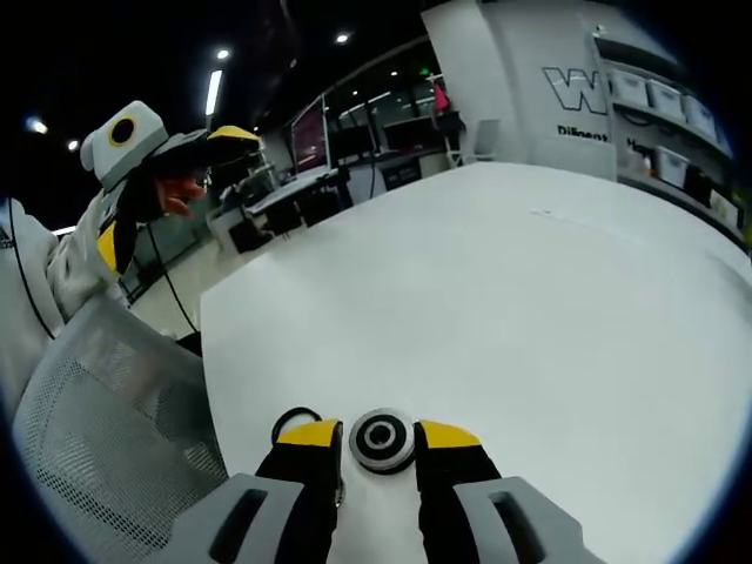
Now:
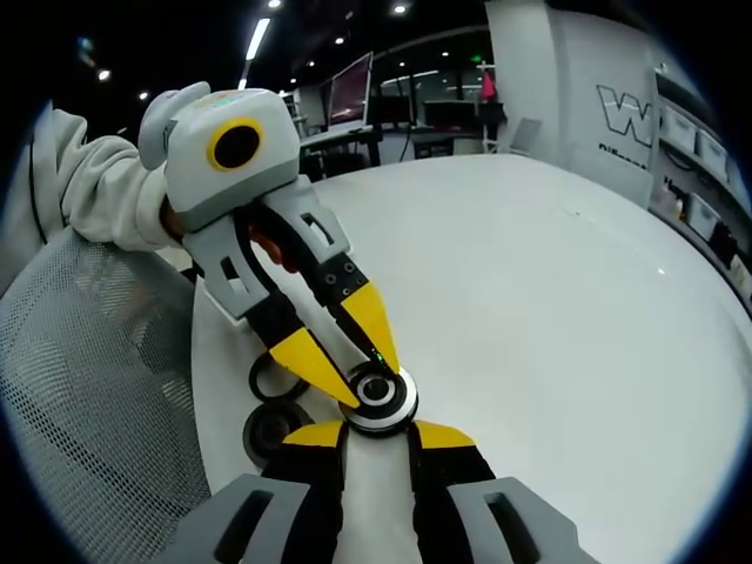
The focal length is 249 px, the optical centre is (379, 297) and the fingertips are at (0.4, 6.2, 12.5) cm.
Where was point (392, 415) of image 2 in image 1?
[396, 454]
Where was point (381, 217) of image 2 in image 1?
[362, 263]
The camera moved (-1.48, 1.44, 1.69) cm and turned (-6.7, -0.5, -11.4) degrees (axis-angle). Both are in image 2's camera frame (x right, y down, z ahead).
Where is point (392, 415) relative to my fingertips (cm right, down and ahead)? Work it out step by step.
Match in image 1: (396, 454)
Lens distortion: too large to triangulate
Estimated depth ≈ 11.3 cm
Right of the camera ≈ 0.7 cm
Down from the camera ≈ 5.8 cm
From the fingertips = (right, down, depth) - fingertips = (0.7, 5.8, 11.3) - (0.4, 6.2, 12.5) = (0.3, -0.4, -1.2) cm
Is that point where the fingertips would close? yes
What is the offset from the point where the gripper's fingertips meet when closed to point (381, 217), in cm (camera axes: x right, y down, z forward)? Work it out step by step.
Match in image 1: (362, 263)
Lens distortion: too large to triangulate
Estimated depth ≈ 33.1 cm
Right of the camera ≈ 0.3 cm
Down from the camera ≈ -11.0 cm
From the fingertips = (right, down, depth) - fingertips = (0.3, -11.0, 33.1) - (0.4, 6.2, 12.5) = (-0.1, -17.2, 20.6) cm
Is that point where the fingertips would close? no
